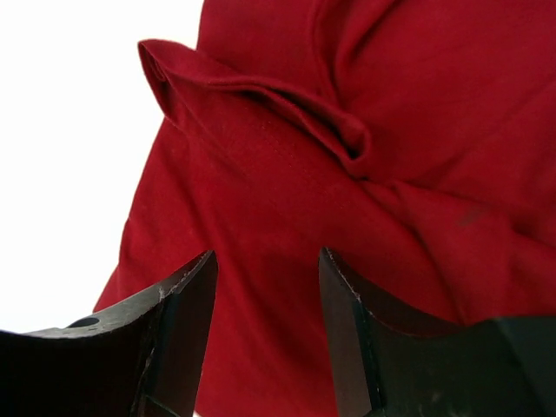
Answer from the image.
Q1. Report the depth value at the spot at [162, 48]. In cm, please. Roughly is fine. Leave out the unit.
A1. 16

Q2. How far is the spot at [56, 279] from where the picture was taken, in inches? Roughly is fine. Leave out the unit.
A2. 11

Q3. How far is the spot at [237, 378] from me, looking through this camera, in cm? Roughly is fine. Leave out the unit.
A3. 19

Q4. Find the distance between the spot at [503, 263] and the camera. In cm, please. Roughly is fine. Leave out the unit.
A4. 13

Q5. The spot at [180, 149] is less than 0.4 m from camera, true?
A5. yes

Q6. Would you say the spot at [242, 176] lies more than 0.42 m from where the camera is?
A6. no

